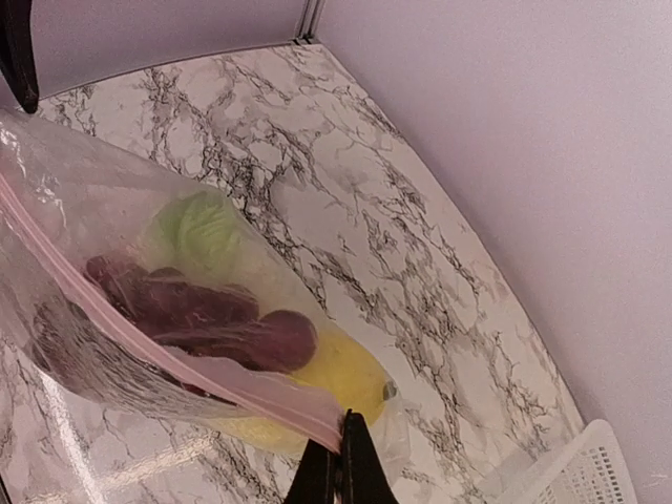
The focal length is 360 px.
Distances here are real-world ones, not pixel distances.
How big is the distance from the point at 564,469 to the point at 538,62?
1.776ft

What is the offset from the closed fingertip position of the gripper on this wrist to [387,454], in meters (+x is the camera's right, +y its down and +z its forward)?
(0.064, 0.167, 0.249)

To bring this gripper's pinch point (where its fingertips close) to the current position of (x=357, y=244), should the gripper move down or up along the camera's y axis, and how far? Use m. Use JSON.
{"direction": "up", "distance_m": 0.058}

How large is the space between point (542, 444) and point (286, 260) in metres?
0.436

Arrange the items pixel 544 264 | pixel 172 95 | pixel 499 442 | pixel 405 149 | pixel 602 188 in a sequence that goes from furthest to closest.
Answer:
pixel 405 149
pixel 172 95
pixel 544 264
pixel 499 442
pixel 602 188

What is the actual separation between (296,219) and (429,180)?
24.0cm

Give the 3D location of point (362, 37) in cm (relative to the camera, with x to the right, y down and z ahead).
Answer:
(6.8, -40.0, 60.3)

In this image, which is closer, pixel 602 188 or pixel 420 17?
pixel 602 188

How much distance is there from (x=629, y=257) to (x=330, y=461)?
0.469 metres

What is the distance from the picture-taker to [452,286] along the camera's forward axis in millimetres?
475

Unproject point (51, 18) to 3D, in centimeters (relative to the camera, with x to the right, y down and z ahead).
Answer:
(-44.2, -37.1, 38.0)

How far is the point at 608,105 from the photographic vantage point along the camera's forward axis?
311mm

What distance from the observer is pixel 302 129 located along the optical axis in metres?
0.538

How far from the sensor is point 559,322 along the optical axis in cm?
46.2

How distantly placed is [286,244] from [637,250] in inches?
17.49

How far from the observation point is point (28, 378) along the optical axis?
0.904 ft

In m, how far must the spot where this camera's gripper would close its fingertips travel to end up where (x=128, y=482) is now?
0.313

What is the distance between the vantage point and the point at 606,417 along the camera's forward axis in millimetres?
408

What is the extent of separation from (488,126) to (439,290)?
0.247 metres

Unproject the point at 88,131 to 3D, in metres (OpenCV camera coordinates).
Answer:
(-0.352, -0.173, 0.436)

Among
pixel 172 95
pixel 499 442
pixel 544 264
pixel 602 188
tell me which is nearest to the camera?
pixel 602 188

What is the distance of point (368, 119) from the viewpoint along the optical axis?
592mm

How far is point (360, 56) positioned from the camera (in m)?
0.627

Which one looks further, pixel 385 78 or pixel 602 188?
pixel 385 78

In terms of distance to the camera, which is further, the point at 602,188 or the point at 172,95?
the point at 172,95

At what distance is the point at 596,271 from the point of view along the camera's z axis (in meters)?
0.390

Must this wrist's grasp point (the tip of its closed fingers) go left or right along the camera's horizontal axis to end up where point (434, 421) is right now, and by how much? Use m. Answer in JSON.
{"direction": "right", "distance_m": 0.124}
